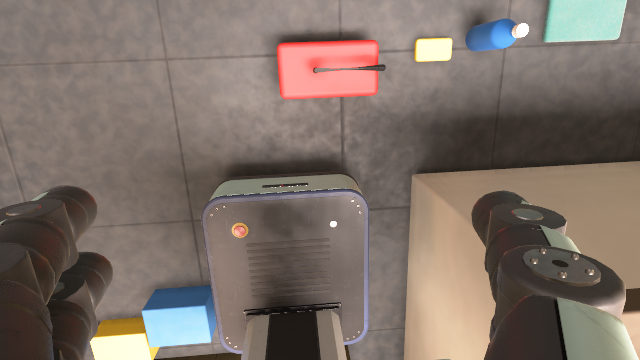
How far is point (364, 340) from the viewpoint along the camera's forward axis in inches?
57.59

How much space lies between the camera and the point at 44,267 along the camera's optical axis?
0.299 ft

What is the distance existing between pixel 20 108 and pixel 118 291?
0.709 metres

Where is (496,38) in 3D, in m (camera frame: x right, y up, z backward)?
(0.497, 0.399, -0.972)

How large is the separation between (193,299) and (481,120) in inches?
47.62

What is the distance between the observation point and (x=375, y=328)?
1.449m

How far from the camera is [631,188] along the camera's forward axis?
1026mm

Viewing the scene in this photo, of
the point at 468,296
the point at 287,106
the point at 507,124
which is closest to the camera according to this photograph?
the point at 468,296

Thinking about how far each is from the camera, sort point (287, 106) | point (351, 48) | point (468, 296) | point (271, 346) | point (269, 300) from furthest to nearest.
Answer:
point (287, 106), point (269, 300), point (351, 48), point (271, 346), point (468, 296)

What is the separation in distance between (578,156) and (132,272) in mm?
1720

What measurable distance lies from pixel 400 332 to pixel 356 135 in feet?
2.861

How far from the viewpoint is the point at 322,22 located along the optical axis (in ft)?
3.557

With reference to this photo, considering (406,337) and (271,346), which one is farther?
(406,337)

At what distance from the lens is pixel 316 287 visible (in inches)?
42.00

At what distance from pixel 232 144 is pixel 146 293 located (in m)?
0.681

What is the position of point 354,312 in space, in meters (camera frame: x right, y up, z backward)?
(0.111, -0.424, -1.105)

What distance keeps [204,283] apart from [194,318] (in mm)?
141

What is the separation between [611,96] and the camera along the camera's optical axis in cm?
122.5

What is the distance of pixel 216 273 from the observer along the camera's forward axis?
1027 millimetres

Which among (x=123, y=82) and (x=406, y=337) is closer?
(x=123, y=82)

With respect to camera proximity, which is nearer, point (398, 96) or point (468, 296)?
point (468, 296)

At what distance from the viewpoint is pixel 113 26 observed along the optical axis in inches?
41.12

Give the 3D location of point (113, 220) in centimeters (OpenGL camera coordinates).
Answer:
(-73.4, -14.4, -122.5)
